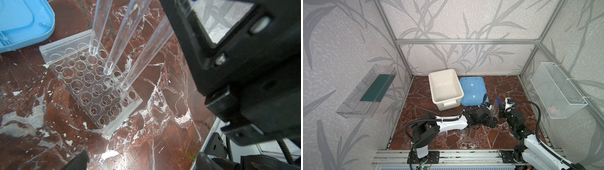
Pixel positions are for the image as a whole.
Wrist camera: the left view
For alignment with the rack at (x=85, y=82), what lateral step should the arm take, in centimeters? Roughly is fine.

Just about 9 centimeters left.

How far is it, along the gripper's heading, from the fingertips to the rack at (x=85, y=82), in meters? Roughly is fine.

0.11 meters or so.

